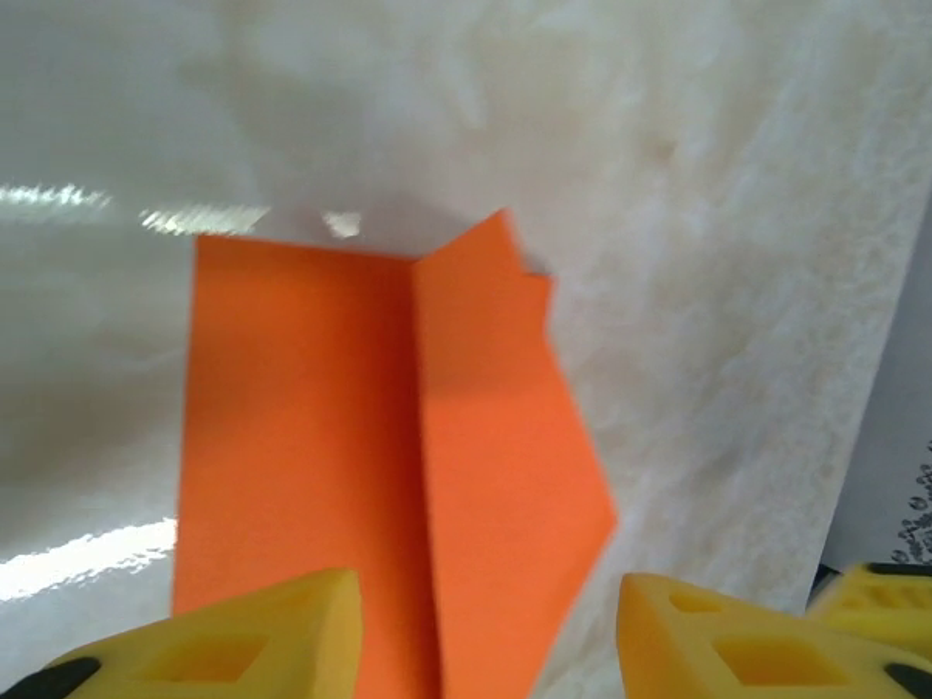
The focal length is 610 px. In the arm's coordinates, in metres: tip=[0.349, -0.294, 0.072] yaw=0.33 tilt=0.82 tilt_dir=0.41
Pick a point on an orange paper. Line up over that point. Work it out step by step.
Orange paper: pixel (383, 425)
Going straight down, the gripper lands at: (303, 472)
Error right in the picture ≈ 0.020 m
Error up in the picture ≈ 0.004 m
Picture right, in the arm's axes = (cos(yaw), sin(yaw)) = (cos(0.33), sin(0.33)) = (0.946, 0.324)
Picture up, in the arm's axes = (-sin(yaw), cos(yaw)) = (-0.324, 0.946)
Move = error right * picture right + error up * picture up = 0.020 * (0.946, 0.324) + 0.004 * (-0.324, 0.946) = (0.018, 0.010) m
Target = tip + move = (0.349, -0.294) + (0.018, 0.010) = (0.367, -0.284) m
Length of the move = sqrt(0.018^2 + 0.010^2) = 0.021 m
Lined up before the move (within 0.02 m)? 0.021 >= 0.02, so no
